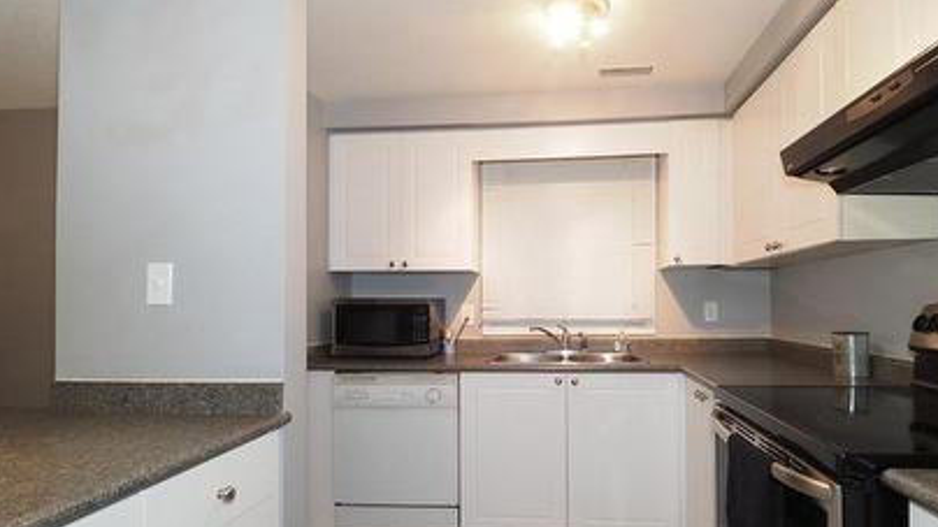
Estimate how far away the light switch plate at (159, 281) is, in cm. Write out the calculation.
Opposite edges: (160, 262), (159, 305)
Physical size ~ 11.9 cm
Size in pixels = sqrt((160 - 159)**2 + (305 - 262)**2) = 43 px
Focal length ~ 510 px
Depth = focal length * physical size / size in pixels = 510 * 11.9 / 43 = 141.1 cm
